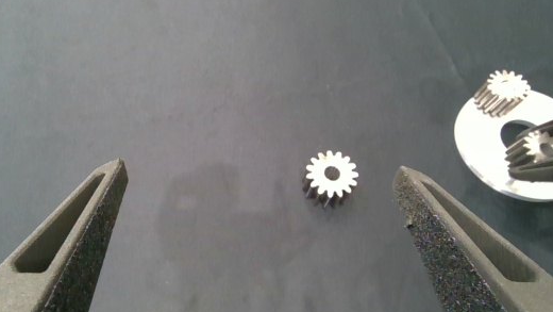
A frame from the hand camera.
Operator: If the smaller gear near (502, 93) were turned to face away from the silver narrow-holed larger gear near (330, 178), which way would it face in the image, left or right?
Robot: Right
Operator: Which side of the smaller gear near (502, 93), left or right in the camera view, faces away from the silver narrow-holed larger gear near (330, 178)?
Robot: Right
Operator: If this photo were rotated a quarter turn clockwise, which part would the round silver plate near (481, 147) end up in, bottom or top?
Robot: Bottom
